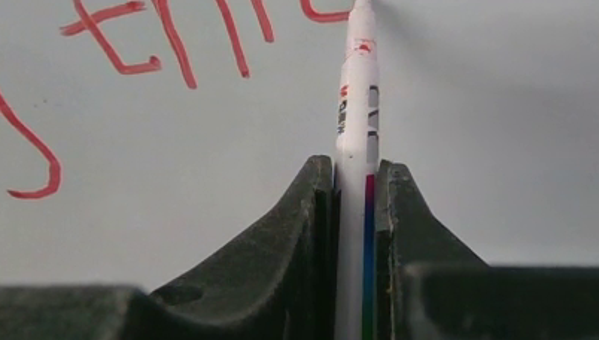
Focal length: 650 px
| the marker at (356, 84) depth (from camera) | 6.1 inches |
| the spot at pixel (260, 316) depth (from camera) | 2.7 inches |
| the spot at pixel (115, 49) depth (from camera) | 7.4 inches |
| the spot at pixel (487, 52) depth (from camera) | 7.9 inches |
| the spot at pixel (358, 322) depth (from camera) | 4.4 inches |
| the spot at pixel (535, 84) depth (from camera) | 8.3 inches |
